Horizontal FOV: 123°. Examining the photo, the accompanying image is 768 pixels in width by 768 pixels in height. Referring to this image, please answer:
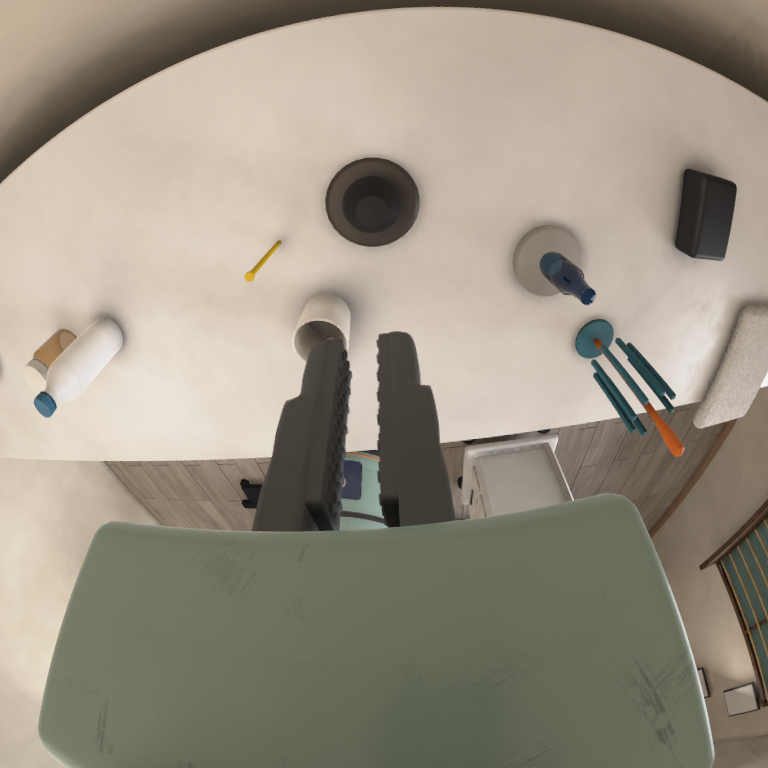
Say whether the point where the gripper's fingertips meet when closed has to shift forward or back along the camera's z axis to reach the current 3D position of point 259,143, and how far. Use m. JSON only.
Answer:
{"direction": "forward", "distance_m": 0.193}

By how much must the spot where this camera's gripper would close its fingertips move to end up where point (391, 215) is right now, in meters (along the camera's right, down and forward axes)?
(0.015, -0.154, 0.213)

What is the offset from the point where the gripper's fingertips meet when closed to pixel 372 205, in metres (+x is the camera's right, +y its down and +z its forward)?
(-0.005, -0.157, 0.195)

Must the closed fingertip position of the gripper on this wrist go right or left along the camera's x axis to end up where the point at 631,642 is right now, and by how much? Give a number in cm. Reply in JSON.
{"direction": "right", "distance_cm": 3.3}

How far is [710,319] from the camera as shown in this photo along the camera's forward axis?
46.2 cm

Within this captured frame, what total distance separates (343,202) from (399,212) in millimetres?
62

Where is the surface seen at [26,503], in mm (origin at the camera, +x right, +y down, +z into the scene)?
(-2184, 730, 1303)

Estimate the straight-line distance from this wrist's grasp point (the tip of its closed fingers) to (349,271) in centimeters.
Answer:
32.4

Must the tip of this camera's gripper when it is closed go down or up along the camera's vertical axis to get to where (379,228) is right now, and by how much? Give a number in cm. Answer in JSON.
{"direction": "up", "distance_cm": 14.3}

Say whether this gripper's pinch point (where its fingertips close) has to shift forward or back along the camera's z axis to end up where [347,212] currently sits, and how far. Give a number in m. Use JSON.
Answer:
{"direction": "forward", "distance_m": 0.215}

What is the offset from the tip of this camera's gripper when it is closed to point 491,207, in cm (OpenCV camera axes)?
(13.6, -19.0, 24.7)

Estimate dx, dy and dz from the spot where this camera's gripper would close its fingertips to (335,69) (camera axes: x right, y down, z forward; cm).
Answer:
(-4.5, -31.6, 14.4)

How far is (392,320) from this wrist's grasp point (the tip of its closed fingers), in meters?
0.350

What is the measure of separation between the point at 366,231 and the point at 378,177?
6.3 centimetres

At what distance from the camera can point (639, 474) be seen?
2.297 metres

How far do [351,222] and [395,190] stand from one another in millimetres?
59

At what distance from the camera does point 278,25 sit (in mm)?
411

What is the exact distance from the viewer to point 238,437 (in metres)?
0.616

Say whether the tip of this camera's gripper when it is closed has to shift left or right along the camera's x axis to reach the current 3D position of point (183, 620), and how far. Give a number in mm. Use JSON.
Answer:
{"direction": "left", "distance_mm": 18}

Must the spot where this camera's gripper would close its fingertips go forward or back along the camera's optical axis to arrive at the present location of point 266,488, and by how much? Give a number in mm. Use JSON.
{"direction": "back", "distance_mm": 66}
